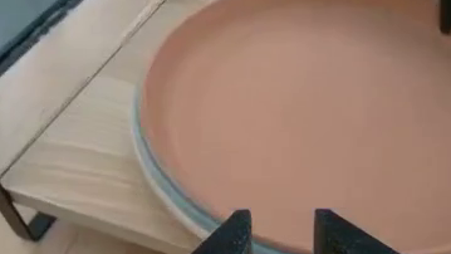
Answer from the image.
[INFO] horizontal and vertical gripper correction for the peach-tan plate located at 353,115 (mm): 42 right, then 2 up
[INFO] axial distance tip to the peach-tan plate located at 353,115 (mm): 105
